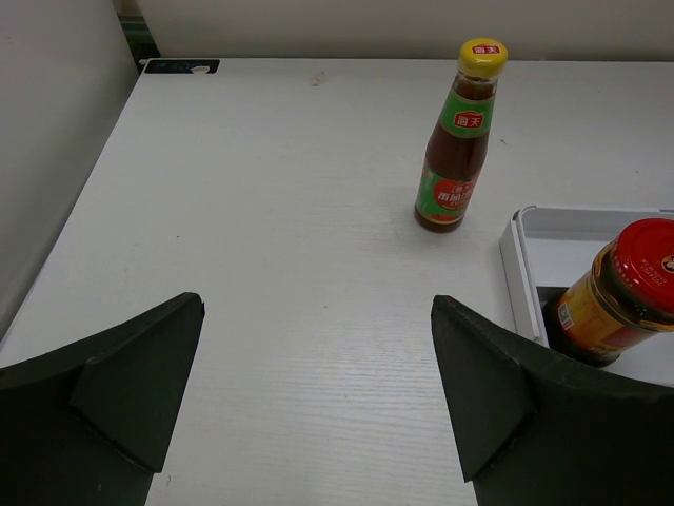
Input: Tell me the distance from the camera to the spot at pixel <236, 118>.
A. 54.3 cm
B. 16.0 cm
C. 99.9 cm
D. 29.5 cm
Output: A.
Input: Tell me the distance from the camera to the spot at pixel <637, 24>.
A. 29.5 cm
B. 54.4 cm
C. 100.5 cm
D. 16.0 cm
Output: B.
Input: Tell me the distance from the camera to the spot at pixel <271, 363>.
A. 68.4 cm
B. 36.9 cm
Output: B.
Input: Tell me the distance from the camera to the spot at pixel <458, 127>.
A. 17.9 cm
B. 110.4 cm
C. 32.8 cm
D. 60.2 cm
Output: C.
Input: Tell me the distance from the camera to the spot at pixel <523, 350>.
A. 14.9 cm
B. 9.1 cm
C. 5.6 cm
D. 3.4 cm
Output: B.
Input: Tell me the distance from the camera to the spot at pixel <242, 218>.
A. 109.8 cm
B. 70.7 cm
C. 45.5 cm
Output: C.
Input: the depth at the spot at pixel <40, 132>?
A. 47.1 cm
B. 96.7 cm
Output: A.
